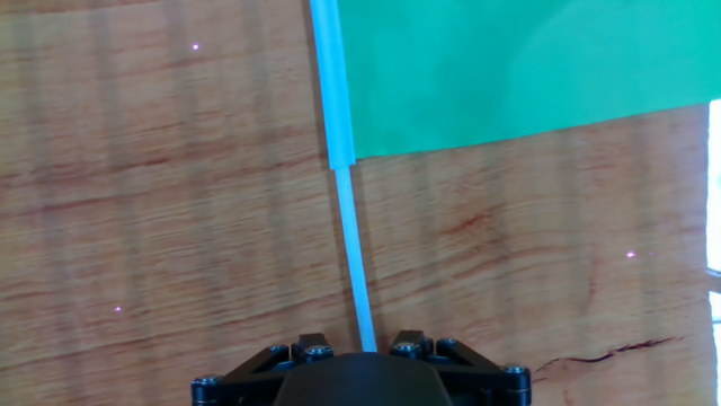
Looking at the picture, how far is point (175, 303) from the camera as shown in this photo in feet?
0.91

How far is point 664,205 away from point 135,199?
11.32 inches

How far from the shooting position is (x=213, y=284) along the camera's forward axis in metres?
0.28

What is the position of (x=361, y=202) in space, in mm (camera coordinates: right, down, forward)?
(-2, -4, 277)

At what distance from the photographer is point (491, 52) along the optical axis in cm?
27.3

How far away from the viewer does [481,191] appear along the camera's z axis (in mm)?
278

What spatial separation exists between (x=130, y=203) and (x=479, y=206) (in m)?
0.19

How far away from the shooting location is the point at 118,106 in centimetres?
27.1

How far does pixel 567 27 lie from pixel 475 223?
11.5 centimetres

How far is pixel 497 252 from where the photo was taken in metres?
0.28

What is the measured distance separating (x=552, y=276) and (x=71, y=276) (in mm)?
262

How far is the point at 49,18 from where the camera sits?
26.7 centimetres

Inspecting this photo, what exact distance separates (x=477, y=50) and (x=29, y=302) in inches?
10.91

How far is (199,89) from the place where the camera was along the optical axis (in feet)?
0.89

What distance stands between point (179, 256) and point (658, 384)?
276mm

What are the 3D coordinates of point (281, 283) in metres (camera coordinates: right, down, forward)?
(-0.046, 0.040, 0.279)

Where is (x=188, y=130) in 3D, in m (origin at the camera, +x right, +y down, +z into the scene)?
(-0.094, -0.043, 0.272)

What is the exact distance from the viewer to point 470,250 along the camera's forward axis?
28.0cm
